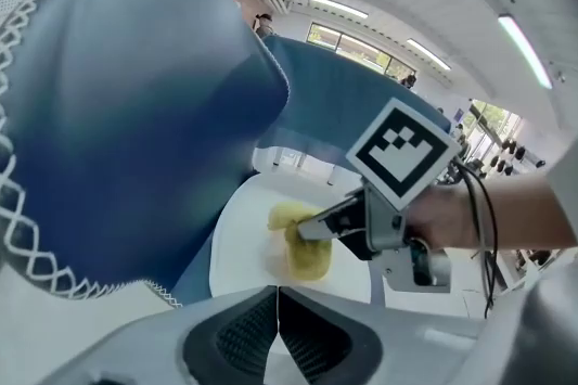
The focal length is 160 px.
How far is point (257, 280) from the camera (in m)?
0.233
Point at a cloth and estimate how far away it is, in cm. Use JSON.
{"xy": [304, 255], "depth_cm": 21.9}
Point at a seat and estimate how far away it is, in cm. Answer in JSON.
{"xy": [244, 258], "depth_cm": 25.1}
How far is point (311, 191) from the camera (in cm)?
42.8
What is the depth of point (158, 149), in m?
0.135
